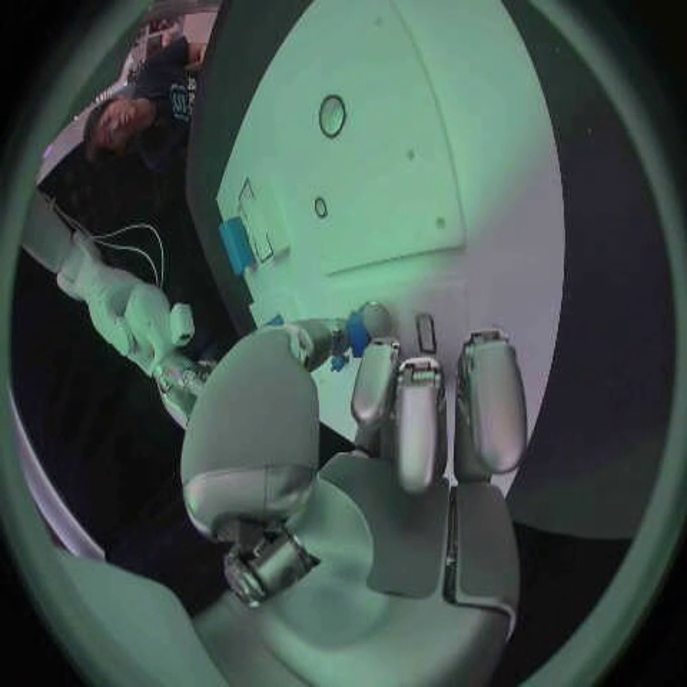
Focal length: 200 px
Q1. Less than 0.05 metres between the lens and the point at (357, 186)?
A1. nope

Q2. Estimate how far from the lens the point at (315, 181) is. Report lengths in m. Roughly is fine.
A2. 0.12 metres

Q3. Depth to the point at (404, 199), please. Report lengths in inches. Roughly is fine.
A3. 4 inches

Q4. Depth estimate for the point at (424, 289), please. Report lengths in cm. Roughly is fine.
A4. 11 centimetres

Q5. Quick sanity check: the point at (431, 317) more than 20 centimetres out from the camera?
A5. nope

